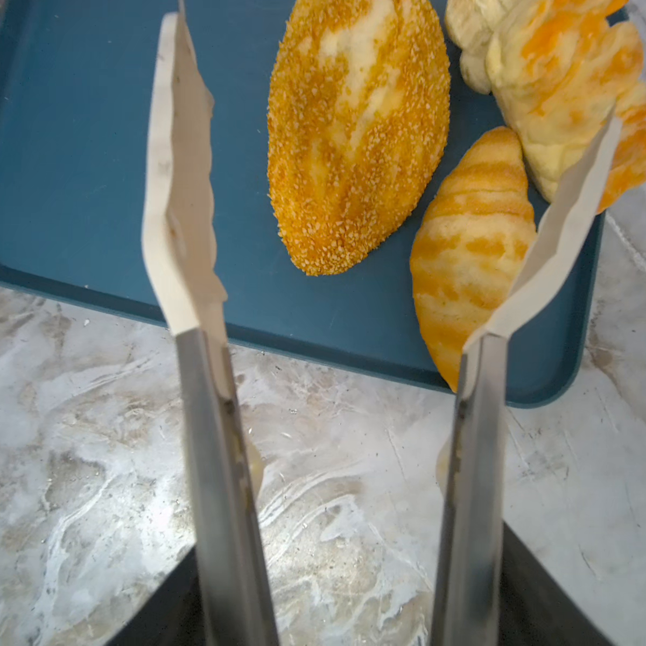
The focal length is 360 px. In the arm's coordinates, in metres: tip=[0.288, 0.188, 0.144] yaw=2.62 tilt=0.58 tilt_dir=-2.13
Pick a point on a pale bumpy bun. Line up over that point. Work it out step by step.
Pale bumpy bun: at (467, 34)
Where the gripper would land: (350, 433)
Error right in the image ≈ 0.069 m
Error up in the image ≈ 0.214 m
Image right, in the arm's axes = (cos(yaw), sin(yaw)) = (cos(2.62), sin(2.62)) = (-0.867, 0.498)
Image up, in the arm's axes = (-sin(yaw), cos(yaw)) = (-0.498, -0.867)
Move = error right × image right + error up × image up = 0.069 × (-0.867, 0.498) + 0.214 × (-0.498, -0.867) = (-0.166, -0.151) m
New position = tip + move = (0.288, 0.188) + (-0.166, -0.151) = (0.122, 0.037) m
Length of the move = √((-0.166)² + (-0.151)²) = 0.224 m
Lined up to begin with (within 0.02 m)? 0.224 ≥ 0.02, so no
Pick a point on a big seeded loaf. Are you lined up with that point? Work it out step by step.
Big seeded loaf: at (356, 133)
Where the gripper would land: (350, 433)
Error right in the image ≈ 0.003 m
Error up in the image ≈ 0.139 m
Image right, in the arm's axes = (cos(yaw), sin(yaw)) = (cos(2.62), sin(2.62)) = (-0.867, 0.498)
Image up, in the arm's axes = (-sin(yaw), cos(yaw)) = (-0.498, -0.867)
Move = error right × image right + error up × image up = 0.003 × (-0.867, 0.498) + 0.139 × (-0.498, -0.867) = (-0.072, -0.119) m
New position = tip + move = (0.288, 0.188) + (-0.072, -0.119) = (0.216, 0.069) m
Length of the move = √((-0.072)² + (-0.119)²) = 0.139 m
Lined up (within 0.02 m)? 0.139 ≥ 0.02, so no
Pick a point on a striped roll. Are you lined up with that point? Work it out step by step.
Striped roll: at (470, 246)
Where the gripper would land: (350, 433)
Error right in the image ≈ 0.060 m
Error up in the image ≈ 0.094 m
Image right, in the arm's axes = (cos(yaw), sin(yaw)) = (cos(2.62), sin(2.62)) = (-0.867, 0.498)
Image up, in the arm's axes = (-sin(yaw), cos(yaw)) = (-0.498, -0.867)
Move = error right × image right + error up × image up = 0.060 × (-0.867, 0.498) + 0.094 × (-0.498, -0.867) = (-0.099, -0.052) m
New position = tip + move = (0.288, 0.188) + (-0.099, -0.052) = (0.189, 0.136) m
Length of the move = √((-0.099)² + (-0.052)²) = 0.112 m
Lined up (within 0.02 m)? 0.112 ≥ 0.02, so no
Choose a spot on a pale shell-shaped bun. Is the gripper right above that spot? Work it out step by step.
Pale shell-shaped bun: at (571, 95)
Where the gripper would land: (350, 433)
Error right in the image ≈ 0.105 m
Error up in the image ≈ 0.156 m
Image right, in the arm's axes = (cos(yaw), sin(yaw)) = (cos(2.62), sin(2.62)) = (-0.867, 0.498)
Image up, in the arm's axes = (-sin(yaw), cos(yaw)) = (-0.498, -0.867)
Move = error right × image right + error up × image up = 0.105 × (-0.867, 0.498) + 0.156 × (-0.498, -0.867) = (-0.169, -0.083) m
New position = tip + move = (0.288, 0.188) + (-0.169, -0.083) = (0.119, 0.105) m
Length of the move = √((-0.169)² + (-0.083)²) = 0.188 m
Lined up (within 0.02 m)? 0.188 ≥ 0.02, so no
